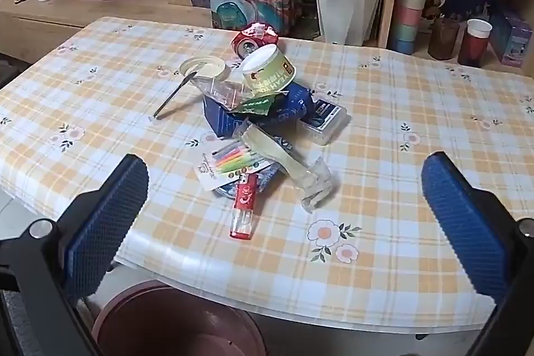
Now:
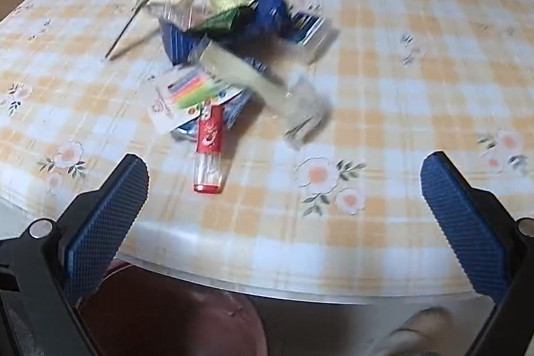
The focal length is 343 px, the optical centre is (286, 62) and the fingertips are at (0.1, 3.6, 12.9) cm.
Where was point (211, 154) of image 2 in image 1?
[246, 210]
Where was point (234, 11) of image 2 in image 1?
[270, 100]
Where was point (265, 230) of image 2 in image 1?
[282, 269]
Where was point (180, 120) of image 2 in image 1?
[221, 181]
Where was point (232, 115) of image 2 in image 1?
[263, 182]
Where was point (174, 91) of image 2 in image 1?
[217, 158]
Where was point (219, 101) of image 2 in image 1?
[253, 169]
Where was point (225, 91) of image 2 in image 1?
[258, 162]
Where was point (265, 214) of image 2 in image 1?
[283, 257]
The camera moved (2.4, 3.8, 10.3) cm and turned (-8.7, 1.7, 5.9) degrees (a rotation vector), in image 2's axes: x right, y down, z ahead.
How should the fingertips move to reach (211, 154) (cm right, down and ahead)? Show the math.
Same point in image 1: (246, 210)
Lens distortion: noticeable, but triangulation still works here
Without the rotation = (246, 210) rotated by (8.7, -1.7, -5.9) degrees = (250, 156)
Parallax in x = 250 - 211 = 39 px
Pixels from centre = 250 - 286 = -36 px
Depth = (focal length × move right - pixels from centre × move ahead) / parallax = (343 × 2.4 - (-36) × 10.3) / 39 = (823.2 - (-370.8)) / 39 = 1194 / 39 = 30.6 cm
Right of the camera ≈ -6.9 cm
Down from the camera ≈ 8.5 cm
From the fingertips = (right, down, depth) - fingertips = (-6.9, 8.5, 30.6) - (0.1, 3.6, 12.9) = (-7.0, 4.9, 17.7) cm
Between the fingers? no
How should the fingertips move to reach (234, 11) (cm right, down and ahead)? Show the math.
Same point in image 1: (270, 100)
Lens distortion: small
Without the rotation = (270, 100) rotated by (8.7, -1.7, -5.9) degrees = (261, 50)
Parallax in y = 50 - 11 = 39 px
Pixels from centre = 50 - 62 = -12 px
Depth = (focal length × move down - pixels from centre × move ahead) / parallax = (343 × 3.8 - (-12) × 10.3) / 39 = (1303.4 - (-123.6)) / 39 = 1427 / 39 = 36.6 cm
Right of the camera = (x - centre x) × depth / focal length = (234 - 286) × 36.6 / 343 = -5.5 cm
Down from the camera = (y - centre y) × depth / focal length = (11 - 62) × 36.6 / 343 = -5.4 cm
From the fingertips = (right, down, depth) - fingertips = (-5.5, -5.4, 36.6) - (0.1, 3.6, 12.9) = (-5.6, -9.0, 23.7) cm
Between the fingers? no
